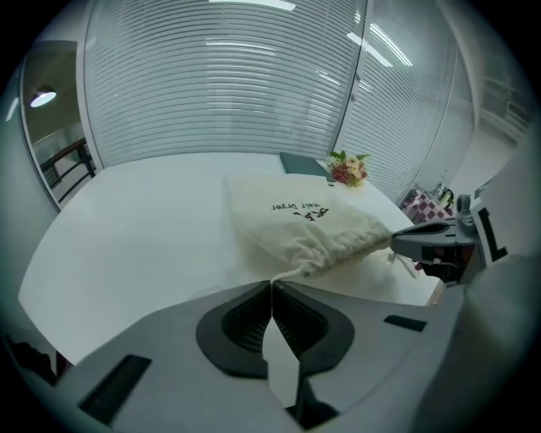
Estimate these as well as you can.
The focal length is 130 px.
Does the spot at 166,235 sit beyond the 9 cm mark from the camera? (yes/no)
yes

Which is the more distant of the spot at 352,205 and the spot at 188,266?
the spot at 352,205

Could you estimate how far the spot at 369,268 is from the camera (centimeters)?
17.4 cm

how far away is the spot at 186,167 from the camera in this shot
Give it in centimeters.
32.5 cm

